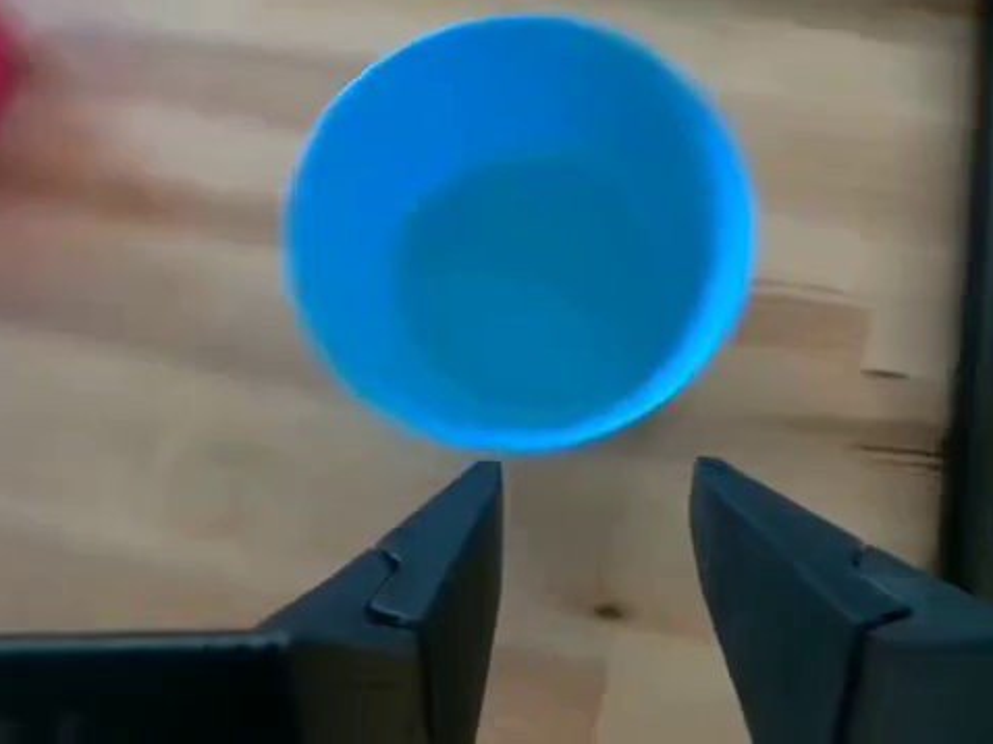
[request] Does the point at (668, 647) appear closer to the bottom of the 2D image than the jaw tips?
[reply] Yes.
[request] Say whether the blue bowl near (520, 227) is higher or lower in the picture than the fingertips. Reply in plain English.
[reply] The blue bowl near (520, 227) is higher in the picture.
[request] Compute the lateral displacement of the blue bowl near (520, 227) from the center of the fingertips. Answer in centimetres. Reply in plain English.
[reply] 1.7 centimeters to the left, more or less.
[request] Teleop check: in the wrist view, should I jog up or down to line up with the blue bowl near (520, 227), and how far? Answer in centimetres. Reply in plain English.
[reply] 2.5 centimeters up in the tool frame.
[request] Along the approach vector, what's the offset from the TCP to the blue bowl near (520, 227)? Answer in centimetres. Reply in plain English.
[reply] Roughly 10.8 centimeters ahead of the tips.
